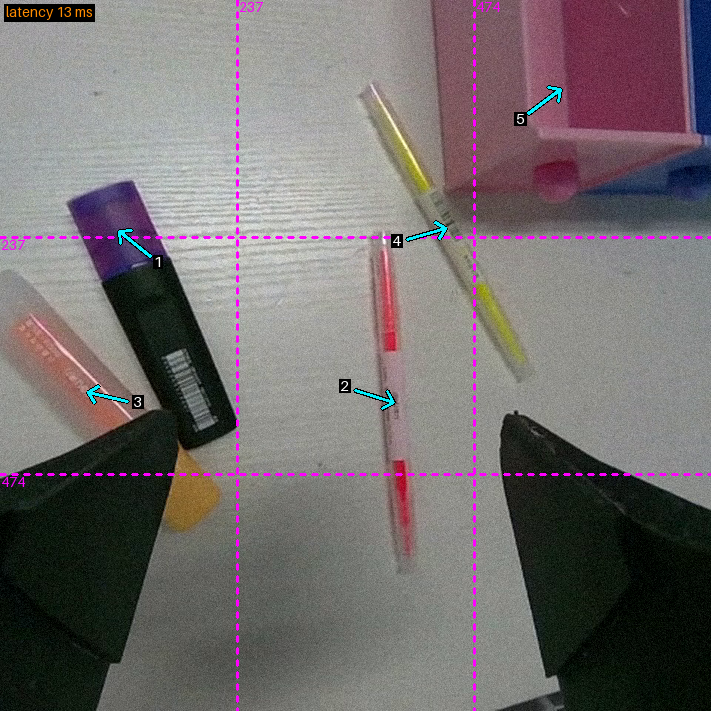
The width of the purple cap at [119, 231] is 25 millimeters.
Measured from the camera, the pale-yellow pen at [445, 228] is 266 millimeters away.
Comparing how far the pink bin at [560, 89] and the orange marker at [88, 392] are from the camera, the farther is the pink bin.
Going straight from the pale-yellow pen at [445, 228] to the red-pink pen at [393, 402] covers 82 millimeters.
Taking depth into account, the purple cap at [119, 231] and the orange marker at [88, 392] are 61 millimeters apart.
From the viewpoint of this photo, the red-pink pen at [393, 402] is 263 millimeters away.
